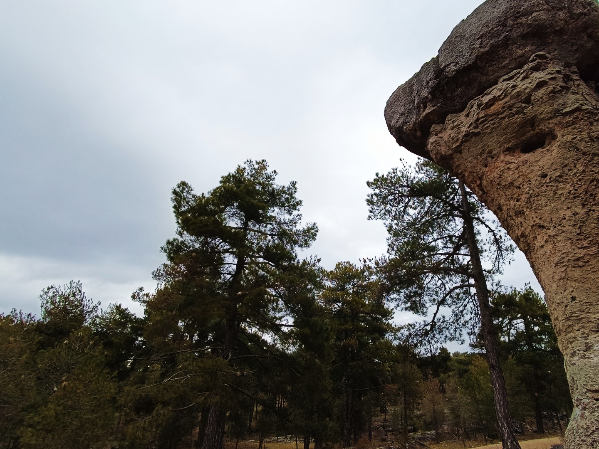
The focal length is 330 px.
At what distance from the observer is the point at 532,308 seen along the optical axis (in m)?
17.3

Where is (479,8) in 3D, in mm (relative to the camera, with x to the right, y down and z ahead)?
(3345, -3999, 5681)

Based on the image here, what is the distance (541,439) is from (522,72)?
16636 mm

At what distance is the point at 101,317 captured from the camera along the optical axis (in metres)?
15.0

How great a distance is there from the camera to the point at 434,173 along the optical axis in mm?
9956

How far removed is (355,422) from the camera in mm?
18079

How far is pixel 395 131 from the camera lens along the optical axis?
7.24 m

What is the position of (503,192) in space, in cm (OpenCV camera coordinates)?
(327, -50, 486)

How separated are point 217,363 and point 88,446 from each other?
2950mm

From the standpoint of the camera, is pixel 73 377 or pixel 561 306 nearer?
pixel 561 306

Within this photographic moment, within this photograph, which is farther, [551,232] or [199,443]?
[199,443]

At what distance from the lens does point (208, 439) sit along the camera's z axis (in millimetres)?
9257

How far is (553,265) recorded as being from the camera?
3.96 meters

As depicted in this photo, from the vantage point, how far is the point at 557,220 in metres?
4.00

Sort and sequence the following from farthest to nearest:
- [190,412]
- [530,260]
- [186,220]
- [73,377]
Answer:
[190,412] > [186,220] > [73,377] > [530,260]

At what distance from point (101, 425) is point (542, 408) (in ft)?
83.9

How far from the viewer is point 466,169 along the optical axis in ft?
18.4

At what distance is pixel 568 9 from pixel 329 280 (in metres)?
15.8

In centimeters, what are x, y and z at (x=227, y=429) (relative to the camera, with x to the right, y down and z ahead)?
(-488, 1445, 2373)

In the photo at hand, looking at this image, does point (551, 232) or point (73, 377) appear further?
point (73, 377)

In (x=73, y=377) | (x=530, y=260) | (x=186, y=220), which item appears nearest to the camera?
(x=530, y=260)

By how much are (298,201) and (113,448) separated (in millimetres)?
9548

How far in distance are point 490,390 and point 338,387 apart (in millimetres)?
9267
